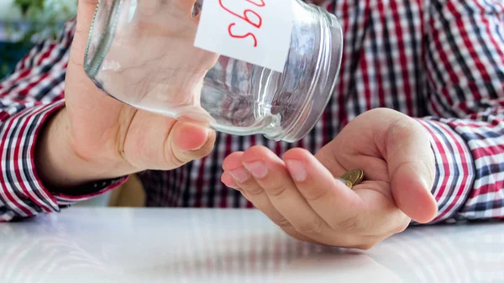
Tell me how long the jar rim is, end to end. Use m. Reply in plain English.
That's around 0.08 m.
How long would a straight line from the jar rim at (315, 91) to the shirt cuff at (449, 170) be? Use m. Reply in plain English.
I'd say 0.13 m.
